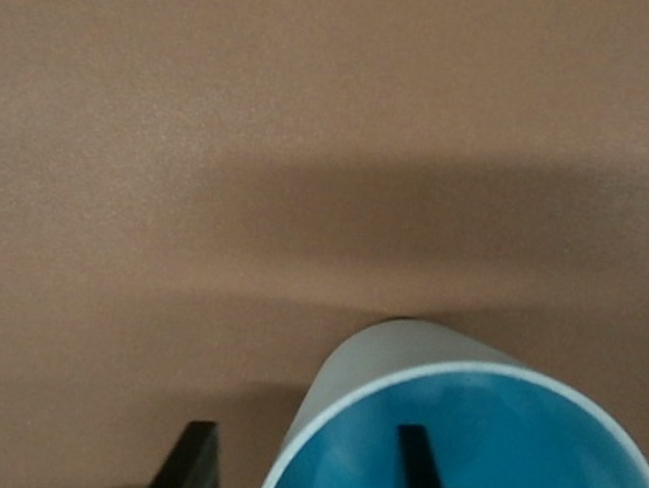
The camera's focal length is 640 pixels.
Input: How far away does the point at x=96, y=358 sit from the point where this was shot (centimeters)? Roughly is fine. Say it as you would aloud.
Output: nineteen centimetres
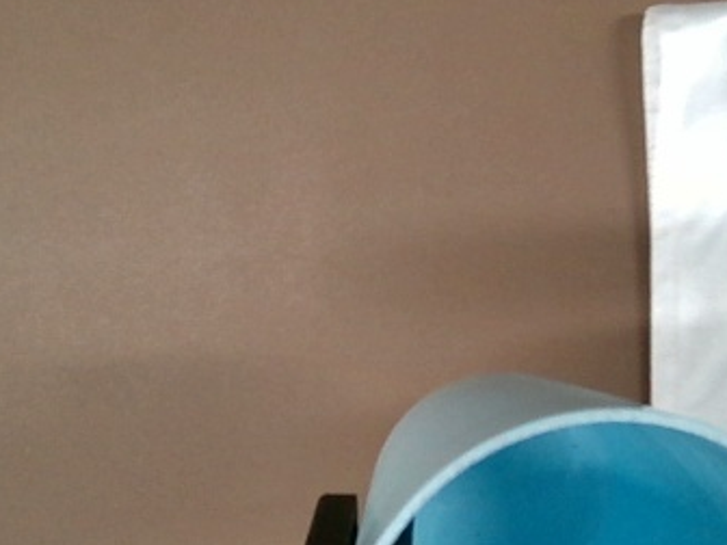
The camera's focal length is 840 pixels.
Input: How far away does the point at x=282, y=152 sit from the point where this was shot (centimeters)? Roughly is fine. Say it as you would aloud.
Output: thirty-two centimetres
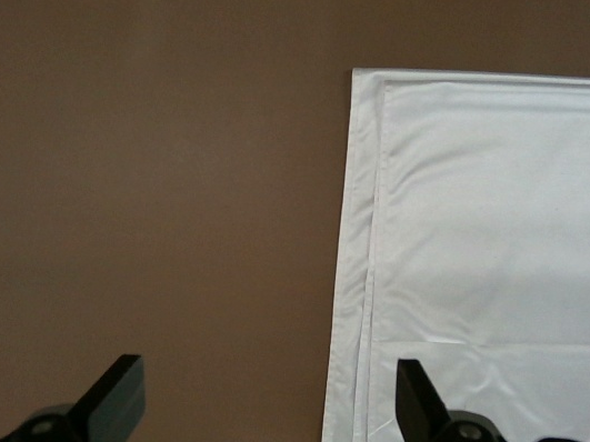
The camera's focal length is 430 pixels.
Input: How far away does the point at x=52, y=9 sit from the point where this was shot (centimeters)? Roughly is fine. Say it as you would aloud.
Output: sixty centimetres
